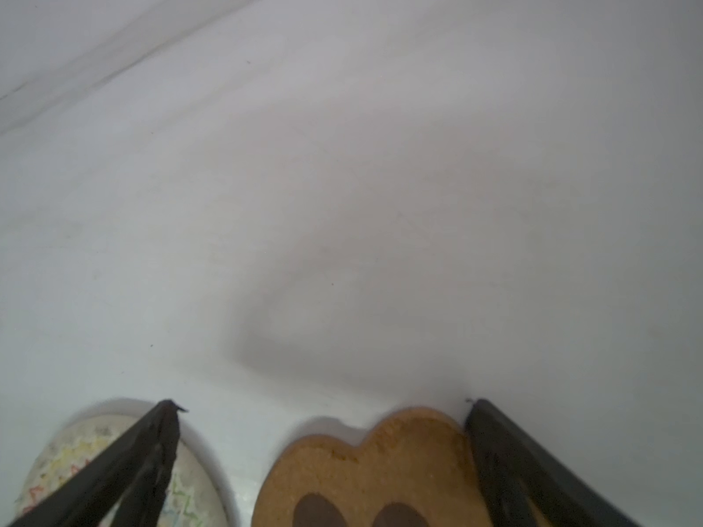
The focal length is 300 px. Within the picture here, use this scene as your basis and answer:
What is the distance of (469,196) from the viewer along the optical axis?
10.3cm

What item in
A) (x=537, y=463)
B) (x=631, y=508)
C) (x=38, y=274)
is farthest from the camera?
(x=38, y=274)

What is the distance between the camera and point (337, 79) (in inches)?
4.23

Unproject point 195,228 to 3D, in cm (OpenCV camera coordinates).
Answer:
(-6.4, -1.3, 11.3)

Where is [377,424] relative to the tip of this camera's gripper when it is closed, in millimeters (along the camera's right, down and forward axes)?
(20, 6, 11)

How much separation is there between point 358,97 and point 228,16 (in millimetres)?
65

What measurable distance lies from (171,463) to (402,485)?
0.244 feet

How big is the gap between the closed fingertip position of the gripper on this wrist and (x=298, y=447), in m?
0.021

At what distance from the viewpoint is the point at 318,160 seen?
4.26 inches

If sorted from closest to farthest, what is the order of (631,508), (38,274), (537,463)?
(537,463), (631,508), (38,274)

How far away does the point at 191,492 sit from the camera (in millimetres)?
109

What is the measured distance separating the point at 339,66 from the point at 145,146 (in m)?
0.087

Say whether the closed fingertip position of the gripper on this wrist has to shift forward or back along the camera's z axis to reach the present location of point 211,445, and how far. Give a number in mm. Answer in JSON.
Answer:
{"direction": "forward", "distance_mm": 17}

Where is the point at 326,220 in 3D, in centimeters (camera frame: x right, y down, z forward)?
(-1.0, -1.5, 10.8)

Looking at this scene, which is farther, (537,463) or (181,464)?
(181,464)

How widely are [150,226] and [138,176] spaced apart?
0.022 m

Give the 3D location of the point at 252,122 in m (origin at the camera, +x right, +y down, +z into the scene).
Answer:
(-0.040, -0.052, 0.111)

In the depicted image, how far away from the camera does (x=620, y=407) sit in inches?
3.93

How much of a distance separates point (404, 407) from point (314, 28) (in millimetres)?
134

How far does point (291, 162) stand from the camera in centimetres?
10.9

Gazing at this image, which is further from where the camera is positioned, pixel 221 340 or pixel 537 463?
pixel 221 340

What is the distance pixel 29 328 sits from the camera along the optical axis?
0.121 meters

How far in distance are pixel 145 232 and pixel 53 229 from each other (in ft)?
0.164

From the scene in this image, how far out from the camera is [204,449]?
0.114 metres

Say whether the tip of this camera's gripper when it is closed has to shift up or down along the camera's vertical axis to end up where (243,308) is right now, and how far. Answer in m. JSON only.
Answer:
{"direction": "up", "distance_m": 0.029}

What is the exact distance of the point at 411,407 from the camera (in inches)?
4.17
